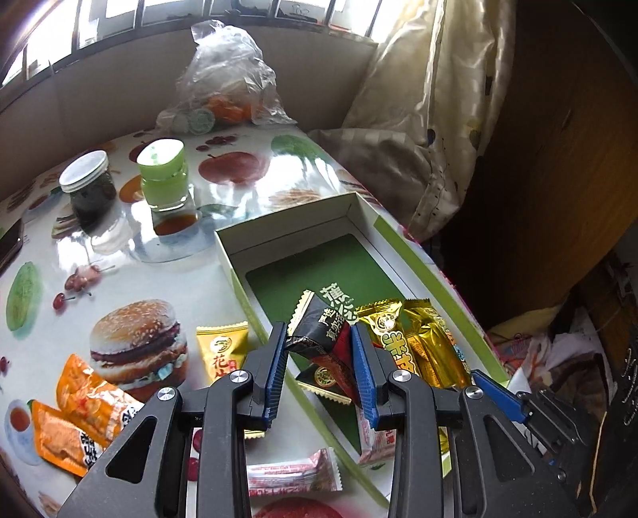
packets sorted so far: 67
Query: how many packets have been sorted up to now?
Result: 67 packets
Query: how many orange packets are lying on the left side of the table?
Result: there are two orange packets.
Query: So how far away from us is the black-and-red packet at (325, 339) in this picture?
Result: That's 4.2 inches.
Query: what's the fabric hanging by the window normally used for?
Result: it's a curtain, used to block out light and give some privacy.
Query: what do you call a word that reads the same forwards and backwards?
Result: a palindrome
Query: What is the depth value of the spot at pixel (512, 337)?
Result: The camera is 24.7 inches from the spot at pixel (512, 337).
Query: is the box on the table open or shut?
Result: the box is open.
